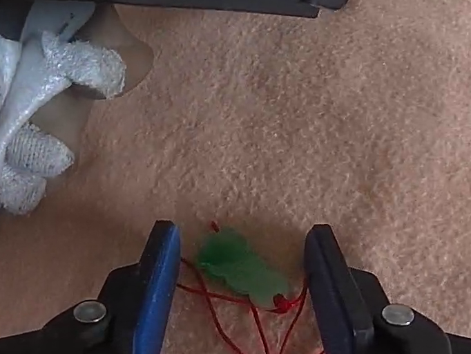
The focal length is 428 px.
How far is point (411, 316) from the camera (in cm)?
7.3
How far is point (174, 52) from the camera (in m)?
0.188
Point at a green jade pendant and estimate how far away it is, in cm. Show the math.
Pixel: (242, 266)
Edges: (225, 289), (258, 254)
Apparent span = √((258 - 225)² + (289 - 254)²) = 48 px
Physical span ≈ 1.5 cm
Depth = focal length × physical span / apparent span = 428 × 1.5 / 48 = 13.4 cm
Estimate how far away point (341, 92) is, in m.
0.158
